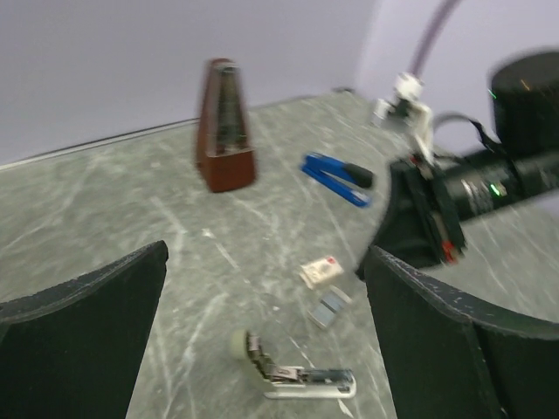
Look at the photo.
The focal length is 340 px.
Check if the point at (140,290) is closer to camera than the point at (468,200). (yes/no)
Yes
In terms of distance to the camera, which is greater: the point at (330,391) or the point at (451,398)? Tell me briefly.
The point at (330,391), by depth.
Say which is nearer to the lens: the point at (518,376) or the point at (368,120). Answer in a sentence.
The point at (518,376) is nearer.
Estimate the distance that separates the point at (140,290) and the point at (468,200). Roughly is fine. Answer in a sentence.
I get 27 centimetres.
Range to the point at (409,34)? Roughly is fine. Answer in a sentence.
The point at (409,34) sits about 82 centimetres away.
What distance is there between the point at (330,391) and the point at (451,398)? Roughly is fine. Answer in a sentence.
I'd say 35 centimetres.
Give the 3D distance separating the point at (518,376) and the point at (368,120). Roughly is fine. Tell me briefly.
Roughly 86 centimetres.
